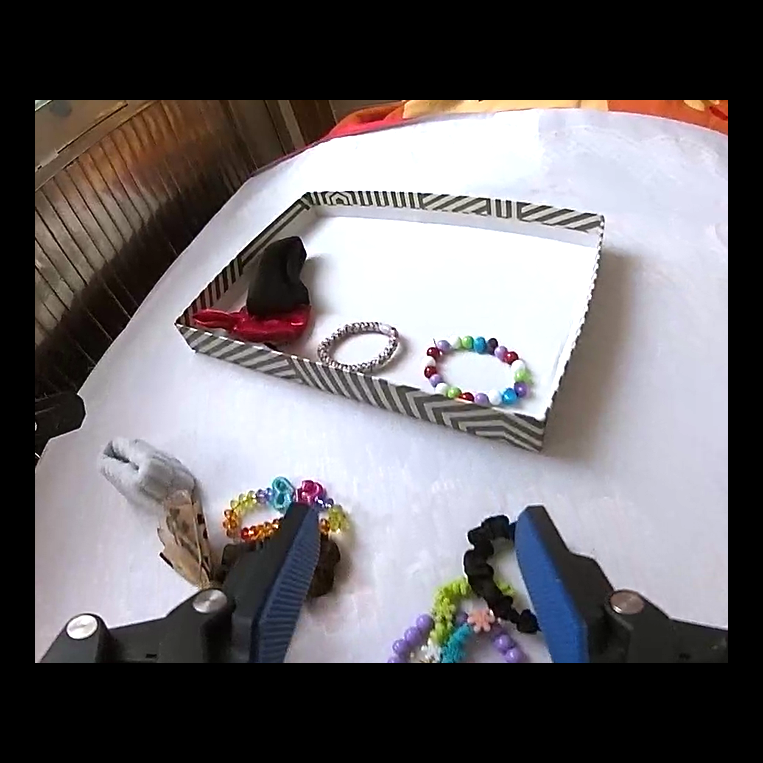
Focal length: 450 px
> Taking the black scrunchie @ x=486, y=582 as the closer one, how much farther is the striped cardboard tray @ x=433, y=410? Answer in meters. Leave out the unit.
0.072
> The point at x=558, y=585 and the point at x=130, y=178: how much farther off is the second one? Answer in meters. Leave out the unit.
0.454
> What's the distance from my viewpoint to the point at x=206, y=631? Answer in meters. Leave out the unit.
0.068
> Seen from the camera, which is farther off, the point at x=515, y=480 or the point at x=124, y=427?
point at x=124, y=427
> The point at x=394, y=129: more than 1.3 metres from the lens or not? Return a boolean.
false
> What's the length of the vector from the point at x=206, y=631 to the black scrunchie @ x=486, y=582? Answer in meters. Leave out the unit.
0.168
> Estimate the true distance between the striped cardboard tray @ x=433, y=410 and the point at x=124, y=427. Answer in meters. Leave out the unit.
0.285
